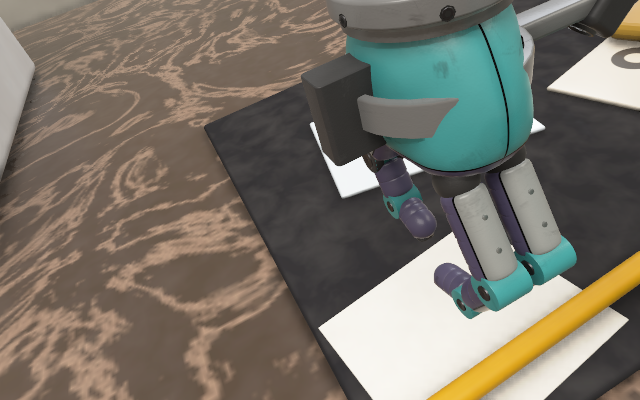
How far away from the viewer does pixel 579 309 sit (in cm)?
36.9

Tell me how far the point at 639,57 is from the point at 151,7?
71.97 inches

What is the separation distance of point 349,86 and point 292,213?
0.464 metres

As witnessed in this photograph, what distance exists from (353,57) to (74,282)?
62.3 centimetres

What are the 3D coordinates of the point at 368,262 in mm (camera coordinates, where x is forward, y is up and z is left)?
(492, -73, -56)

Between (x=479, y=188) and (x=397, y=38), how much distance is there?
0.057 meters

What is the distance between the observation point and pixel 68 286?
1.999 feet

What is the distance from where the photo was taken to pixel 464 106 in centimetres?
12.1

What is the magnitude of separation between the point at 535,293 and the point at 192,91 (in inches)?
34.96

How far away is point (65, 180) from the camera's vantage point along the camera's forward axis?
2.796 ft

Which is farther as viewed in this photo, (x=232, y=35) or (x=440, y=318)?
(x=232, y=35)

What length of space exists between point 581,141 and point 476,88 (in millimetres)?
532

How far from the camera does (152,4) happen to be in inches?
74.57

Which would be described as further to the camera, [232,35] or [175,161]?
[232,35]

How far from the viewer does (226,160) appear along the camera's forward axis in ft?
2.411

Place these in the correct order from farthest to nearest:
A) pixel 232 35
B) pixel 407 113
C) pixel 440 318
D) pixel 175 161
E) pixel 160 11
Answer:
pixel 160 11 > pixel 232 35 > pixel 175 161 > pixel 440 318 > pixel 407 113

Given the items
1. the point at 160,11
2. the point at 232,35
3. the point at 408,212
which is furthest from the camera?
the point at 160,11

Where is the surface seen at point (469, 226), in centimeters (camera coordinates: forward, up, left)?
(14.2, -0.9, -5.0)

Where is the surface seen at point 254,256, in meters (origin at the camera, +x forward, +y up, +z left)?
(0.563, -0.075, 0.087)

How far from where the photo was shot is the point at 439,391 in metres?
0.349

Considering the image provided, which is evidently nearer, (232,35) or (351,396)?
(351,396)

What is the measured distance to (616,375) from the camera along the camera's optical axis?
0.344m

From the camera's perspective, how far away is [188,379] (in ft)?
1.478
